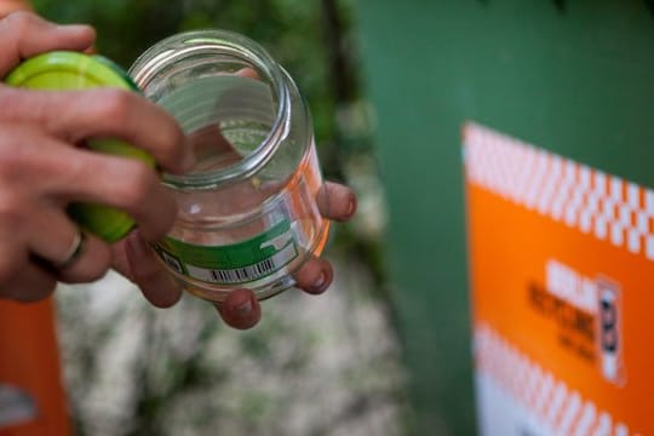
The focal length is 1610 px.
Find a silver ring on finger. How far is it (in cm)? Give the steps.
Position in the image: (73, 251)
Edges: (59, 269), (84, 233)
Apparent size = √((84 - 59)² + (269 - 233)²) = 44 px
True size ≈ 1.6 cm
Distance from the camera = focal length · true size / apparent size = 1610 · 1.6 / 44 = 58.5 cm
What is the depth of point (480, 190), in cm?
86.3
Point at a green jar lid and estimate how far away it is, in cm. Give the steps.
Position in the image: (85, 78)
Edges: (61, 51), (119, 237)
Apparent size = √((119 - 61)² + (237 - 51)²) = 195 px
True size ≈ 7.2 cm
Distance from the camera = focal length · true size / apparent size = 1610 · 7.2 / 195 = 59.4 cm
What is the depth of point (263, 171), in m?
0.66
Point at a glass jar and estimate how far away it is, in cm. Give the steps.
Position in the image: (236, 164)
Edges: (210, 30), (260, 297)
Apparent size = √((260 - 210)² + (297 - 30)²) = 272 px
True size ≈ 11.4 cm
Distance from the camera = focal length · true size / apparent size = 1610 · 11.4 / 272 = 67.5 cm
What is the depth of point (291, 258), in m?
0.68
